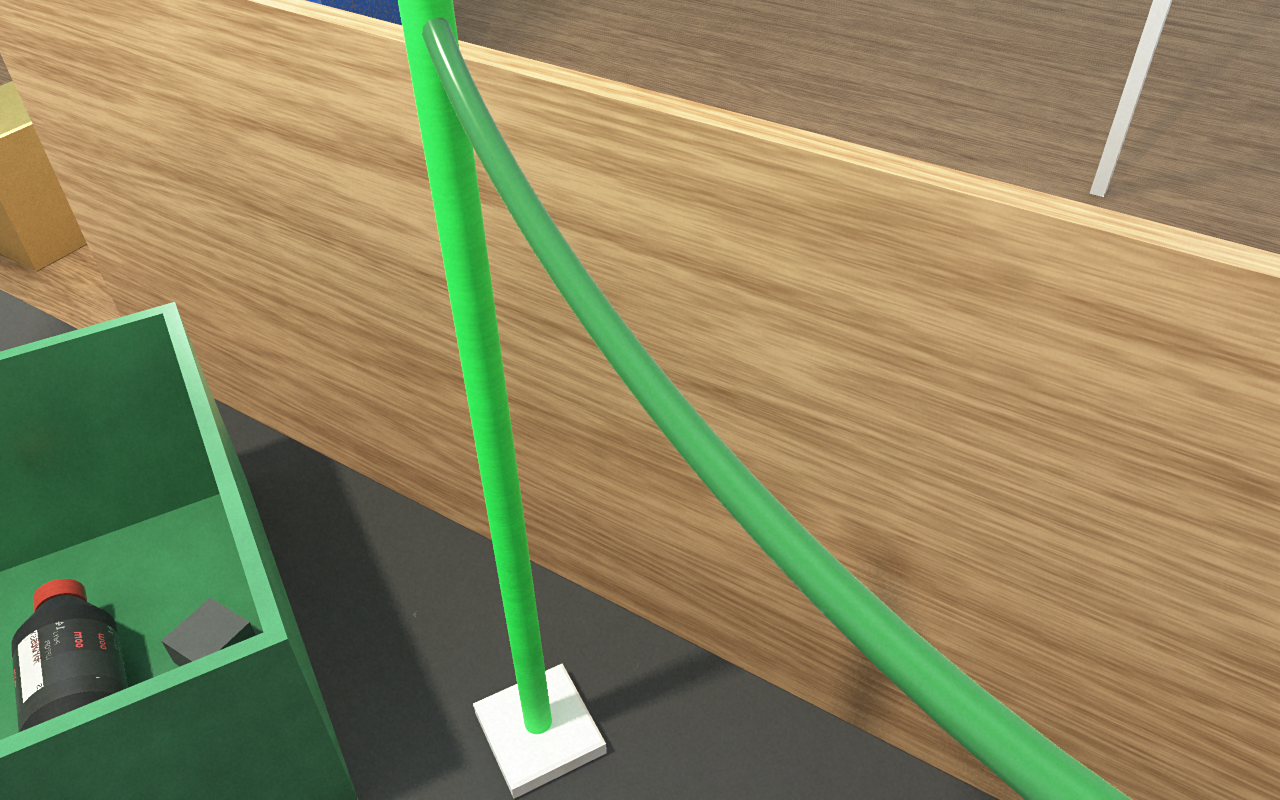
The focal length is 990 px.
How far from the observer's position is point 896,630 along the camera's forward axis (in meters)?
0.17

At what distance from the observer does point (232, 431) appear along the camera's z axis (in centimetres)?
81.0

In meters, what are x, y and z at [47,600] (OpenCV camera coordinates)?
(-0.377, 0.128, 0.632)

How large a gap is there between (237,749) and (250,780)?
0.03 meters

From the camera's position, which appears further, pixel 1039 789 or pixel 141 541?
pixel 141 541

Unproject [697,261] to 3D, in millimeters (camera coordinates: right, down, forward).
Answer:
(35, -85, 607)

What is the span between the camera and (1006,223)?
0.48 meters

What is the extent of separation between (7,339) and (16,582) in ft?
1.02

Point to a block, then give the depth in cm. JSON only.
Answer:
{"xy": [206, 633], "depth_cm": 63.3}

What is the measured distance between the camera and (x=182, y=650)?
0.62 m

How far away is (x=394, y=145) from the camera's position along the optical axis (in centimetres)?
69.6

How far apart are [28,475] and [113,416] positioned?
0.07 meters

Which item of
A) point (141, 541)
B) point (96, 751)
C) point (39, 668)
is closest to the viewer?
point (96, 751)

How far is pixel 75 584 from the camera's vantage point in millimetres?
646

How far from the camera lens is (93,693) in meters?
0.57

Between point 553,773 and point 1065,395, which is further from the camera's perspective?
point 553,773

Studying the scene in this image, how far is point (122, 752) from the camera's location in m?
0.45

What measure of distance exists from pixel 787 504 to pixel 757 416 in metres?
0.08
